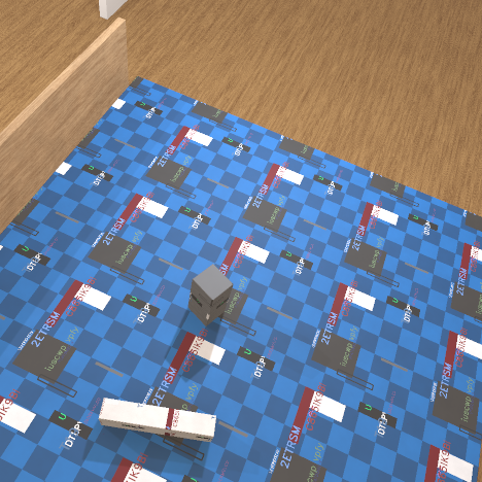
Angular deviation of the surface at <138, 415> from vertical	90 degrees
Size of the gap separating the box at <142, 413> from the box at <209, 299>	18 cm
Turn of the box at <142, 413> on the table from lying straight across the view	6 degrees
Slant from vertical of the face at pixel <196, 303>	0 degrees
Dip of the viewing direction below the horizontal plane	56 degrees
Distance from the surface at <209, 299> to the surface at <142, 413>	22 cm
